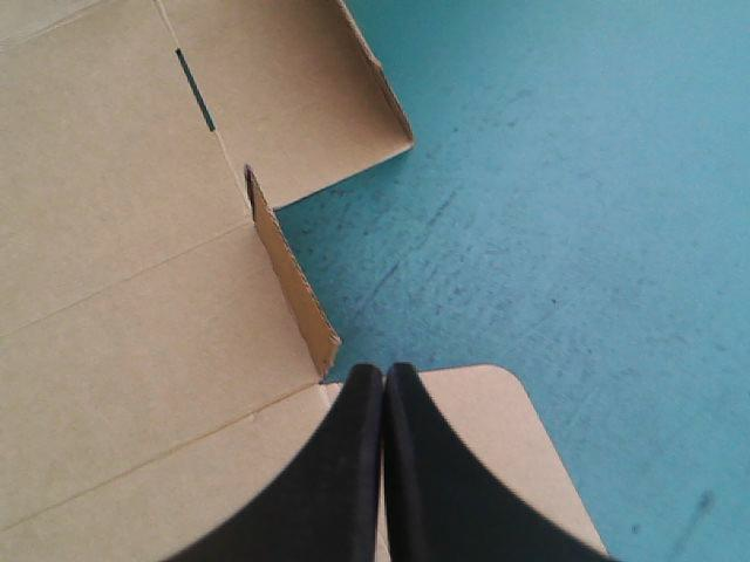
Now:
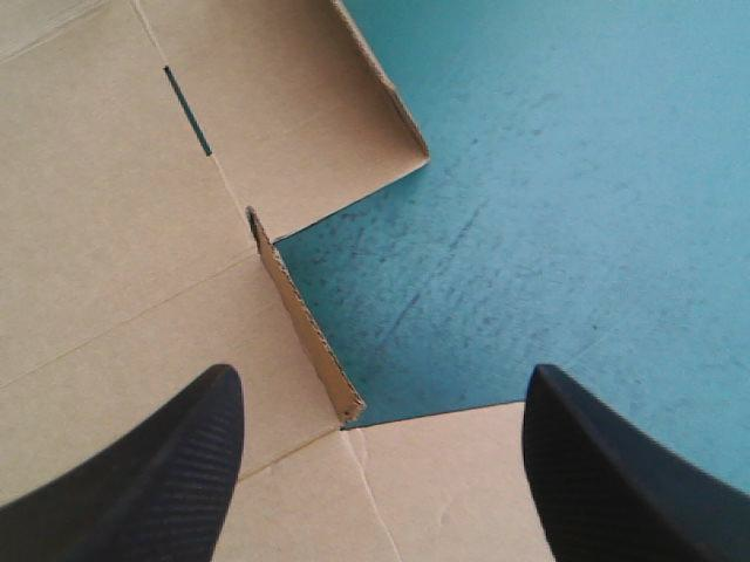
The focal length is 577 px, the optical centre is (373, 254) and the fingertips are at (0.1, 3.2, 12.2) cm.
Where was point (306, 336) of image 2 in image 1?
[293, 294]
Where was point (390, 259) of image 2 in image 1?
[373, 233]
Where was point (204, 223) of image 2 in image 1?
[204, 192]
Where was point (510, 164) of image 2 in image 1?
[485, 152]
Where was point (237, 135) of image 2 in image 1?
[239, 114]
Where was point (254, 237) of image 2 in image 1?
[250, 196]
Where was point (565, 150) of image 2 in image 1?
[536, 141]
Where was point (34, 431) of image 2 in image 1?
[35, 375]
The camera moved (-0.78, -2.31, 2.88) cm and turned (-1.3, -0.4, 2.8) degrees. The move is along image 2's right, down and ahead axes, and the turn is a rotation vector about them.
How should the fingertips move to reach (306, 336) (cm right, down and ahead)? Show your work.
Match in image 1: (293, 294)
Lens distortion: small
Without the rotation = (293, 294) rotated by (1.3, 0.4, -2.8) degrees = (299, 285)
Disparity in y = 285 − 336 = -51 px
Pixels from centre = 285 − 254 = 31 px
Depth = (focal length × move down − pixels from centre × move ahead) ÷ disparity = (577 × (-2.31) − 31 × 2.88) ÷ (-51) = (-1332.87 − 89.28) ÷ (-51) = -1422.15 ÷ (-51) = 27.9 cm
Right of the camera = (x − centre x) × depth ÷ focal length = (306 − 373) × 27.9 ÷ 577 = -3.2 cm
Down from the camera = (y − centre y) × depth ÷ focal length = (336 − 254) × 27.9 ÷ 577 = 4.0 cm
Offset = (right, down, depth) − fingertips = (-3.2, 4.0, 27.9) − (0.1, 3.2, 12.2) = (-3.3, 0.8, 15.7) cm
Between the fingers? no
